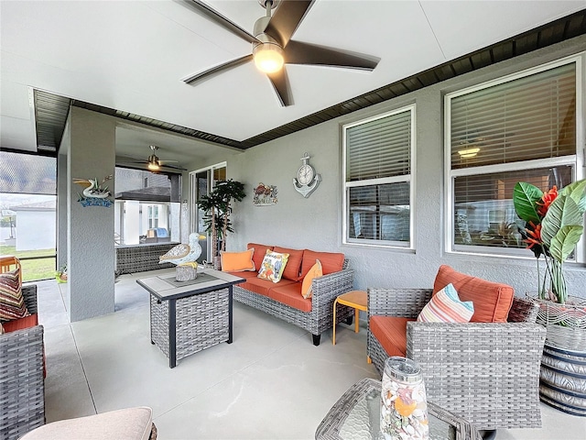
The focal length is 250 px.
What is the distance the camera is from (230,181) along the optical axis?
5.20 m

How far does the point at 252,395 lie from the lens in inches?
75.4

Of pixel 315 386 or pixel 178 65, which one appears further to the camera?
pixel 178 65

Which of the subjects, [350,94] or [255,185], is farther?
[255,185]

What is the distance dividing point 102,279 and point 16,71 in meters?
2.58

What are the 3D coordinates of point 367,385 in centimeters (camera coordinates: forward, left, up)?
(127, -38, -85)

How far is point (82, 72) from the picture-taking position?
8.32 feet

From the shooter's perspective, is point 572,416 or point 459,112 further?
point 459,112

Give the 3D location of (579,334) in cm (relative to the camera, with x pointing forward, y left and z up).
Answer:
(173, -200, -80)

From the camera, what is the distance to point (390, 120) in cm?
324

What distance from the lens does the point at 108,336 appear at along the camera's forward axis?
9.41 ft

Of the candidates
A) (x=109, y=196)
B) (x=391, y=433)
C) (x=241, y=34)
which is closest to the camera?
(x=391, y=433)

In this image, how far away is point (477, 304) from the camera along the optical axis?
168 centimetres

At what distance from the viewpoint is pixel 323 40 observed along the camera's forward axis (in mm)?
2094

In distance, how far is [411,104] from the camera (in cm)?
298

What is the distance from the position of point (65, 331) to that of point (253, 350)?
2.43 meters

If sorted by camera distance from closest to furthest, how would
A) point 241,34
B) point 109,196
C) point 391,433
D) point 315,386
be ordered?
1. point 391,433
2. point 241,34
3. point 315,386
4. point 109,196

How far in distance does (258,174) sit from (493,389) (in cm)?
440

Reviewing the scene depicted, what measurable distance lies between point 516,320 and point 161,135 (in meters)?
5.20

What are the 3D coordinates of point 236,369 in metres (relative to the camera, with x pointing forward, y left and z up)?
(2.24, 0.51, -1.36)

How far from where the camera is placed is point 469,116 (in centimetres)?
265

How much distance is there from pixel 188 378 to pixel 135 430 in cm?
125

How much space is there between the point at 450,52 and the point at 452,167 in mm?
1103
